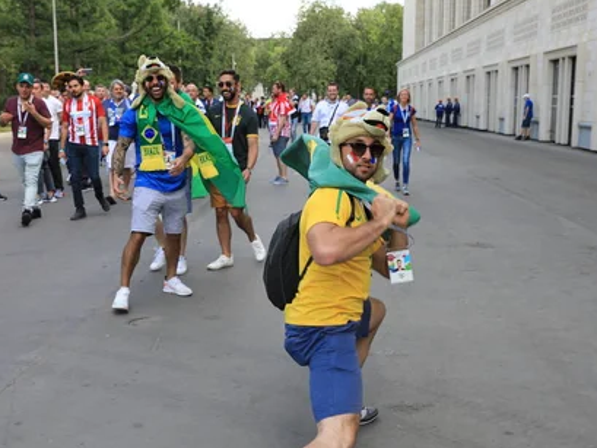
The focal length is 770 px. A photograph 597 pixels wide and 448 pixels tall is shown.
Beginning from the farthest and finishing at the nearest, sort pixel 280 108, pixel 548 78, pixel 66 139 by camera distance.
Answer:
pixel 548 78, pixel 280 108, pixel 66 139

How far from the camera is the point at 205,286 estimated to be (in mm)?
6541

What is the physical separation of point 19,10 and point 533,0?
26.4 m

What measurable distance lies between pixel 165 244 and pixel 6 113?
5612 millimetres

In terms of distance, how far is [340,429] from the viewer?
2.73 m

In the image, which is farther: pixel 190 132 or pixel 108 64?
pixel 108 64

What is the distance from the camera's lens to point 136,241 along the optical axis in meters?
5.88

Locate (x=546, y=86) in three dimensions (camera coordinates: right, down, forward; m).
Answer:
(9.34, -5.17, 28.47)

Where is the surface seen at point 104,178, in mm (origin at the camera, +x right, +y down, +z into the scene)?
(-3952, -922, 15958)

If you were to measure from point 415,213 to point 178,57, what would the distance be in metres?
52.6

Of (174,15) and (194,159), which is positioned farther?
(174,15)

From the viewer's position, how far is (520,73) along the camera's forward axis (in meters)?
32.7

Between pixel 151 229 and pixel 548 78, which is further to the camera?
pixel 548 78

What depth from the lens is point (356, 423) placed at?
2786 millimetres

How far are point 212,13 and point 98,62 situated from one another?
17294 millimetres

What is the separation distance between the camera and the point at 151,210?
19.5 ft

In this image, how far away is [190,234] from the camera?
9044 mm

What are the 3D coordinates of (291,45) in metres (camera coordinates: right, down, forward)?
(-0.69, -17.24, 74.70)

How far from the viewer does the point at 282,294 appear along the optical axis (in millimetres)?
3065

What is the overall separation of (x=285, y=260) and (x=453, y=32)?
47206mm

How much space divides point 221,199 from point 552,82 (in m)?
24.1

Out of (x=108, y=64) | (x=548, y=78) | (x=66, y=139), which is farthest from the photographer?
(x=108, y=64)

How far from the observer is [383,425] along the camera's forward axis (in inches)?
145
